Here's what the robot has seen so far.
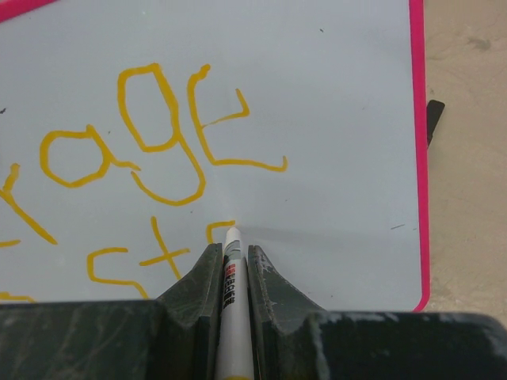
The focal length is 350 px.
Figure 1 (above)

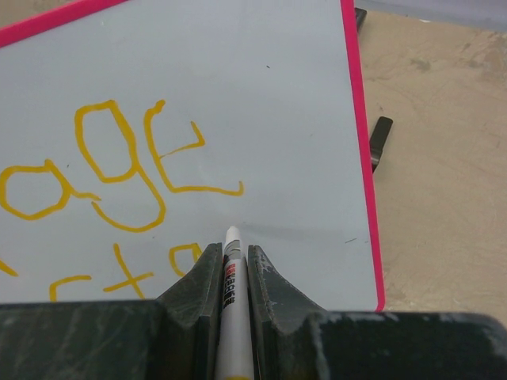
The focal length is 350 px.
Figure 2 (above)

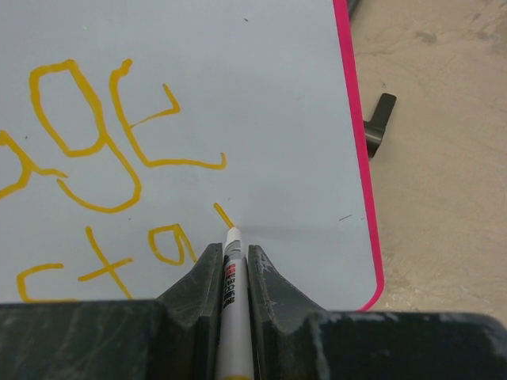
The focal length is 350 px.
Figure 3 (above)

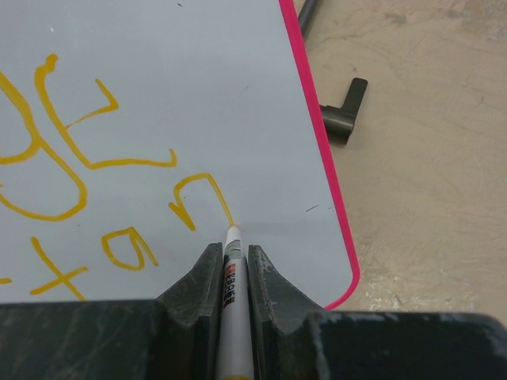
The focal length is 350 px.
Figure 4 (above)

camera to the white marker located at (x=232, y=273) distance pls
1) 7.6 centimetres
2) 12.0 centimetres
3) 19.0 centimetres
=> 2
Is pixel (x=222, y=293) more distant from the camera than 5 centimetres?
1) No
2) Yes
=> 2
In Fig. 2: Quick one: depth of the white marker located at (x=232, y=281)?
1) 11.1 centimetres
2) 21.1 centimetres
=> 1
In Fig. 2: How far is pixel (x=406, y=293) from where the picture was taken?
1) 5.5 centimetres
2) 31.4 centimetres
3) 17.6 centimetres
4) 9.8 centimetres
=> 2
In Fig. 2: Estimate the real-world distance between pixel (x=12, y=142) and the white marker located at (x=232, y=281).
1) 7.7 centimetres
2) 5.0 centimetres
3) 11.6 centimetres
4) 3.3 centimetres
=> 3
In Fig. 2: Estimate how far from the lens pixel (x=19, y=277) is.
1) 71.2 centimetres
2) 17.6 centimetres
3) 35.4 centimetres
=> 2
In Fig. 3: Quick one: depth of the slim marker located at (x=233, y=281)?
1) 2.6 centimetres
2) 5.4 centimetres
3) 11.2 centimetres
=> 3
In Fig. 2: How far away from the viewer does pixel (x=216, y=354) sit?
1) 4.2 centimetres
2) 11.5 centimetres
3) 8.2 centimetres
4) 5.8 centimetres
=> 3
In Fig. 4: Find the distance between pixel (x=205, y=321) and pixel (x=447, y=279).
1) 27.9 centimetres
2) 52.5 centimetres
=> 1
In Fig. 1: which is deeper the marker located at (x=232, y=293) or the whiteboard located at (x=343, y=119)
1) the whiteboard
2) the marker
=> 1
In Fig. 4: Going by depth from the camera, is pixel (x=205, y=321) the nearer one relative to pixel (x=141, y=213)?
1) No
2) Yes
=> 2
